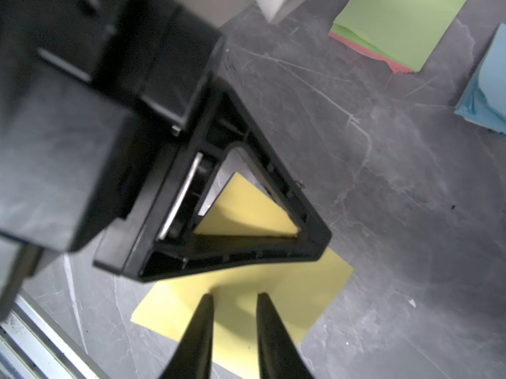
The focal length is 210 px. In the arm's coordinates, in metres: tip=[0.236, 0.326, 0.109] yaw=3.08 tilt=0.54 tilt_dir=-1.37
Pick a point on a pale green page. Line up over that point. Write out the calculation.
Pale green page: pixel (401, 28)
Where the gripper would land: (230, 304)
Error right in the image ≈ 0.122 m
Error up in the image ≈ 0.172 m
Image right, in the arm's axes = (cos(yaw), sin(yaw)) = (cos(3.08), sin(3.08)) = (-0.998, 0.062)
Image up, in the arm's axes = (-sin(yaw), cos(yaw)) = (-0.062, -0.998)
Move = error right × image right + error up × image up = 0.122 × (-0.998, 0.062) + 0.172 × (-0.062, -0.998) = (-0.132, -0.164) m
Target = tip + move = (0.236, 0.326) + (-0.132, -0.164) = (0.104, 0.162) m
Distance to move = √((-0.132)² + (-0.164)²) = 0.211 m
Lined up before moving (within 0.02 m)? 0.211 ≥ 0.02, so no
